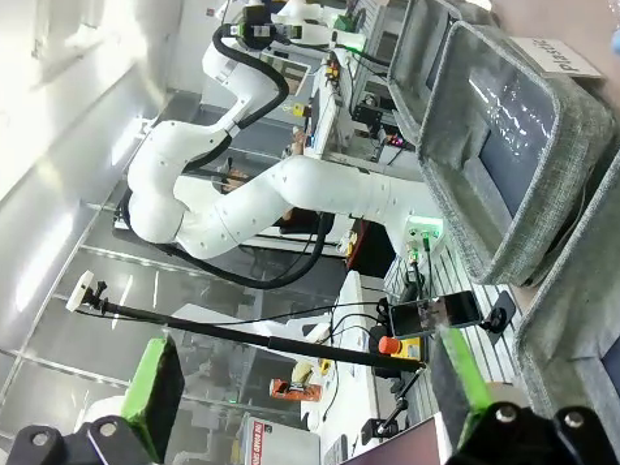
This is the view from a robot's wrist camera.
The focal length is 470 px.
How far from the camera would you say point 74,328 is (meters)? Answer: Around 3.40 metres
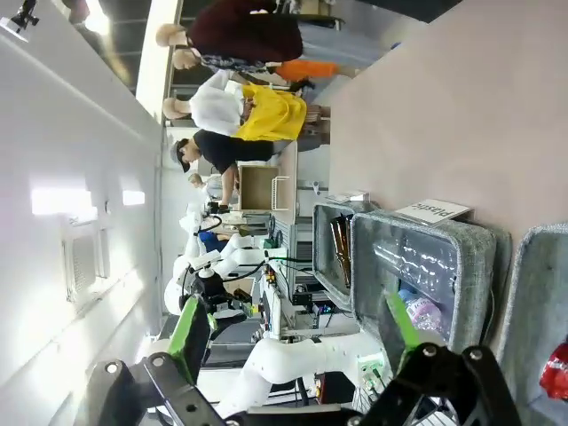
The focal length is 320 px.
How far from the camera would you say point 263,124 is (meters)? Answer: Around 2.21 metres
